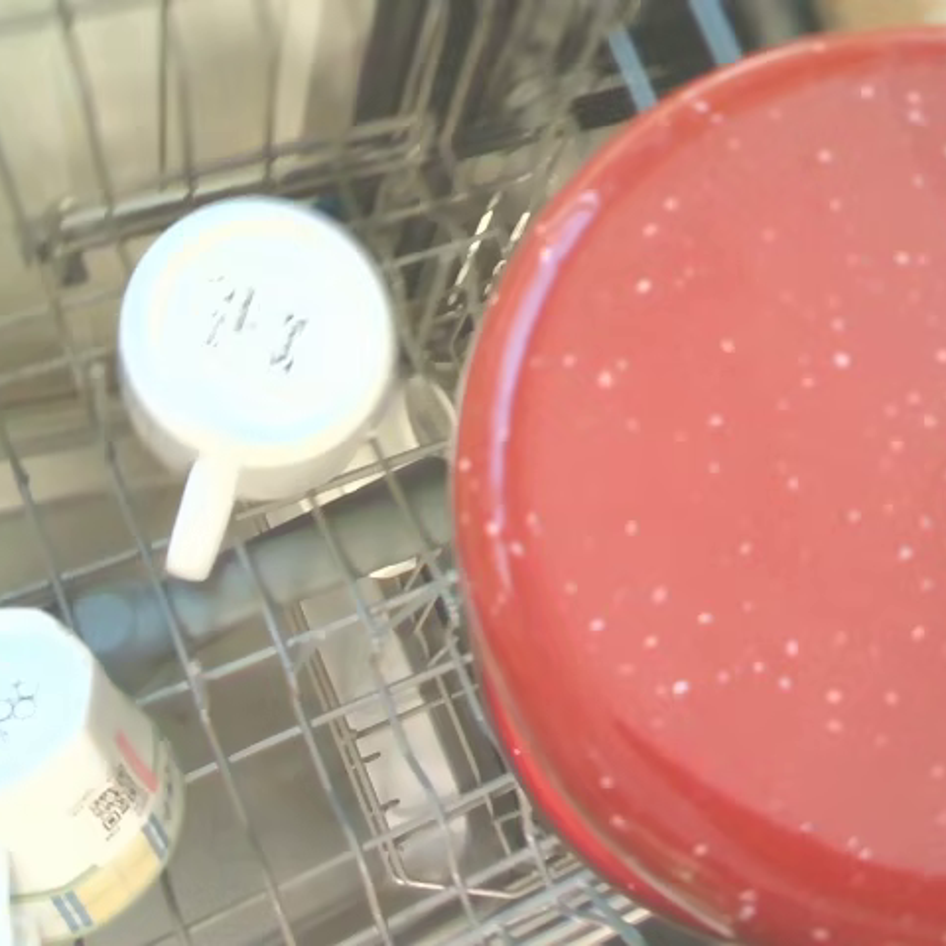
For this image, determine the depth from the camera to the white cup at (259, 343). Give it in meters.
Approx. 0.393 m
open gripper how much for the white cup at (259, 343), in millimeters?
Approx. 89 mm
